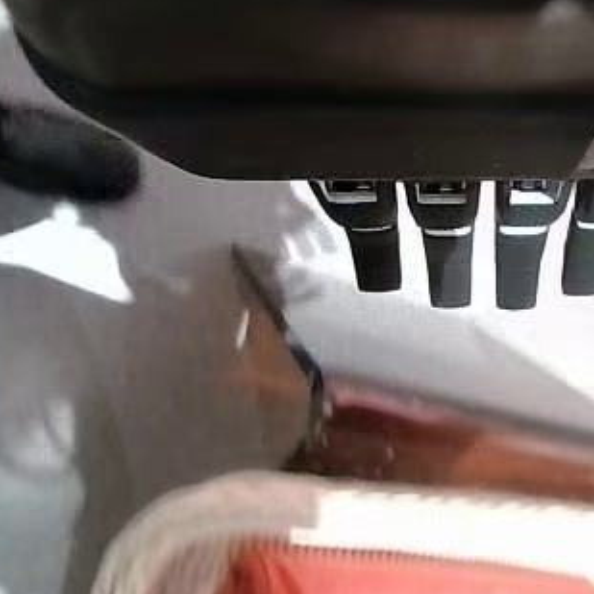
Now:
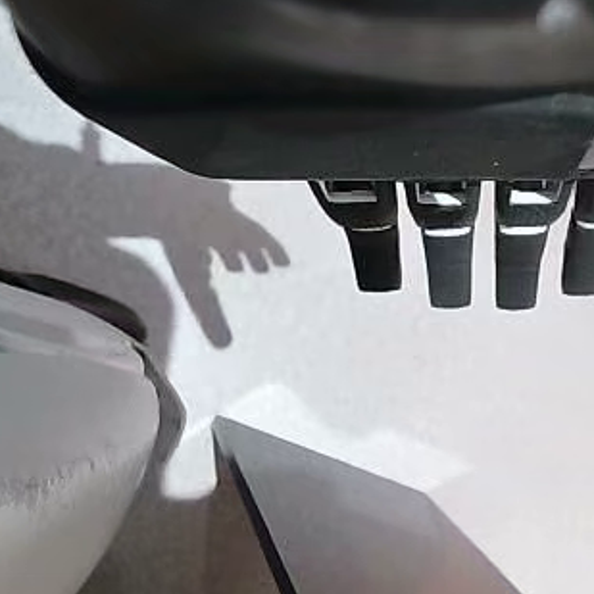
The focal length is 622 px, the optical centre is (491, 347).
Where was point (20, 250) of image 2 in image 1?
[11, 97]
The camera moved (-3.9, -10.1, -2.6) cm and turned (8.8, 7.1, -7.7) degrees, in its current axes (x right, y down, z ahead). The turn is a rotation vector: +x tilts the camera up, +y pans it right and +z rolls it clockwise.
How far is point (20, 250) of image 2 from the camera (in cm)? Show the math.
Match in image 1: (11, 97)
Lens distortion: small
Corrected for the turn = (11, 97) rotated by (-8.8, -7.1, 7.7) degrees = (-56, 113)
Shift in y = 113 - 250 = -137 px
Pixels from centre = 113 - 347 = -234 px
Depth = (focal length * move down - pixels from centre * move ahead) / shift = (622 * (-10.1) - (-234) * (-2.6)) / (-137) = (-6282.2 - 608.4) / (-137) = -6890.6 / (-137) = 50.3 cm
